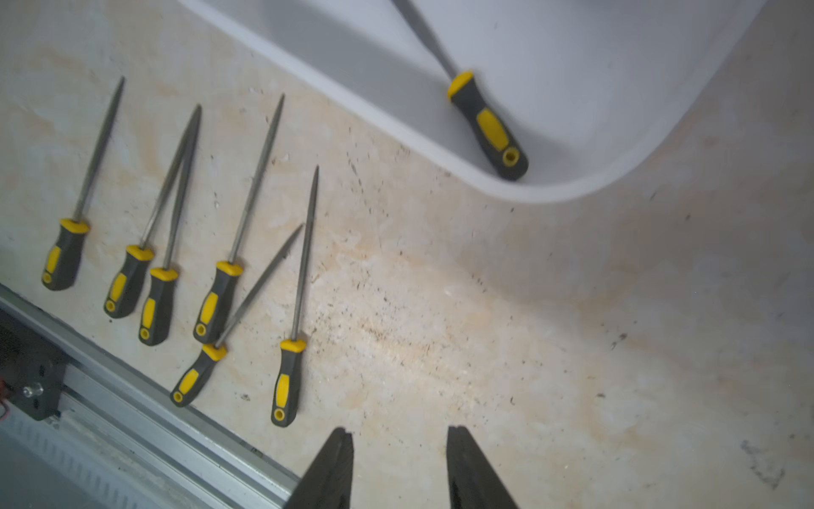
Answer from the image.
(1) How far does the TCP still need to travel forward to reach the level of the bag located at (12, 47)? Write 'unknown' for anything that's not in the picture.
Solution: unknown
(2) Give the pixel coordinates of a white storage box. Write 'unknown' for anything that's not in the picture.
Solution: (594, 65)
